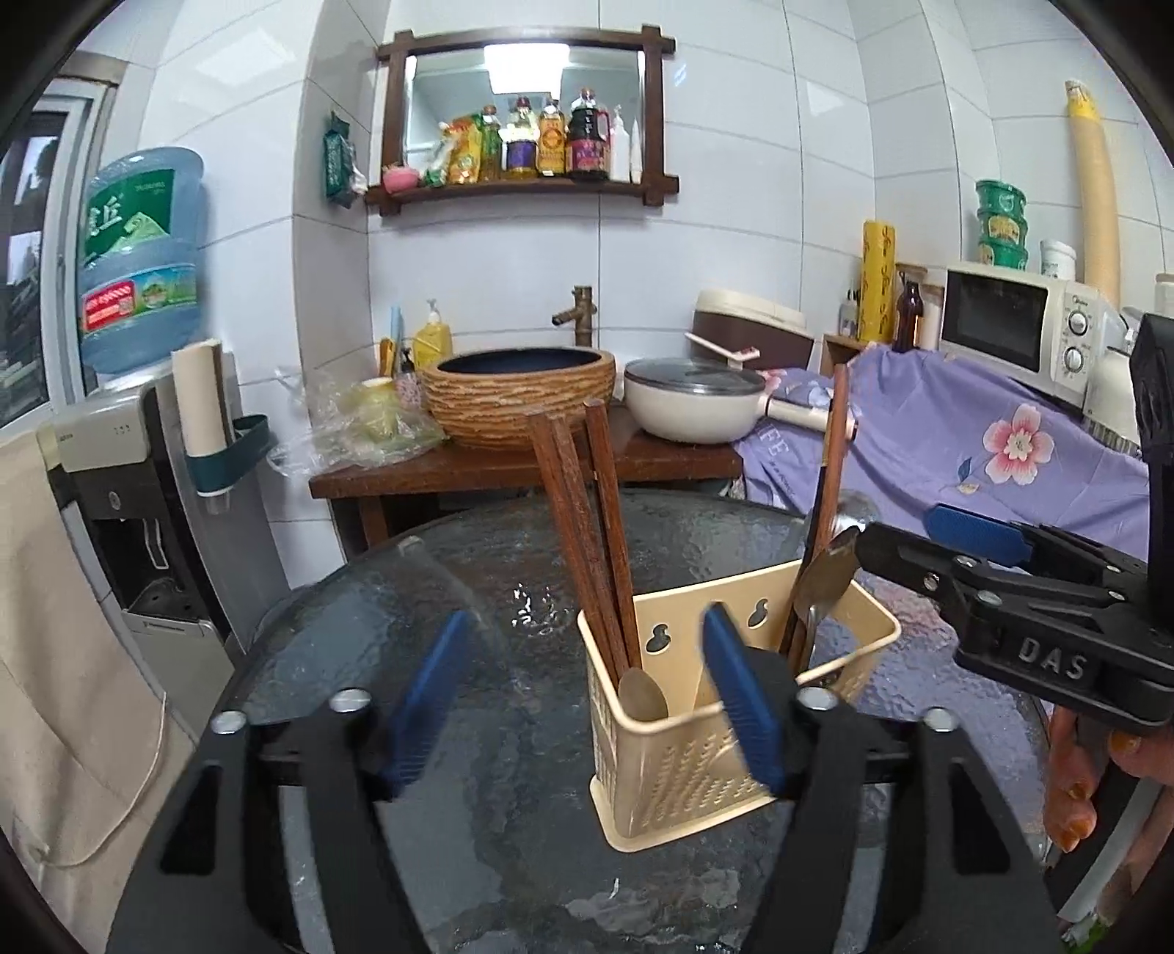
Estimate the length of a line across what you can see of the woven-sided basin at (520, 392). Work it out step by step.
Actual size ≈ 35.4 cm
Opposite edges: (426, 408), (613, 391)
Size in pixels = √((613 - 426)² + (408 - 391)²) = 188 px
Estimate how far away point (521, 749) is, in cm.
28.5
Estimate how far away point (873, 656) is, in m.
0.17
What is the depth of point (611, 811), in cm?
20.9
